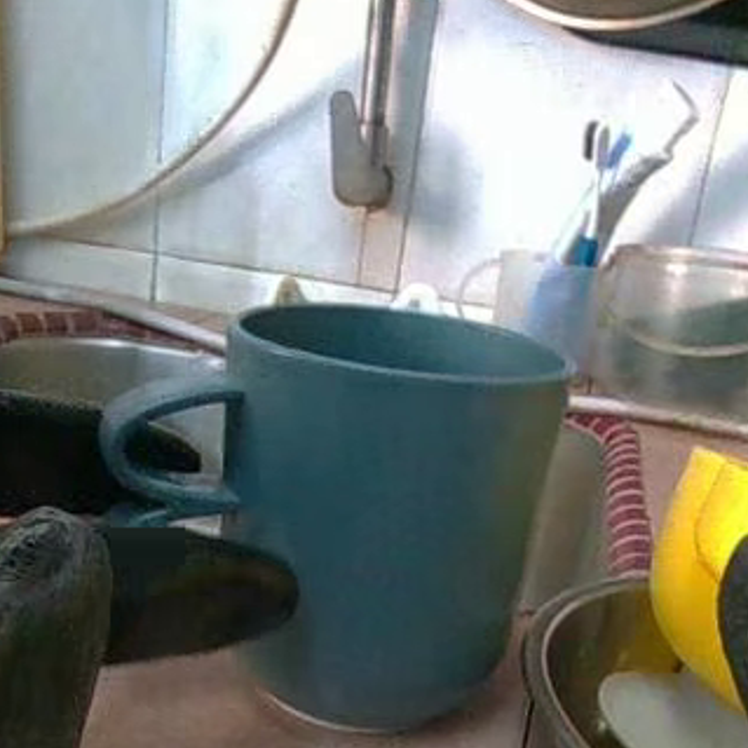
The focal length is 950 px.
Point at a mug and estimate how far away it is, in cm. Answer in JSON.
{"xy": [390, 434], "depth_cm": 20.0}
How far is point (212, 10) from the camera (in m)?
0.666
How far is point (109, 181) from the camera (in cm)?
72.6
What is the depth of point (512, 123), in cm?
63.9
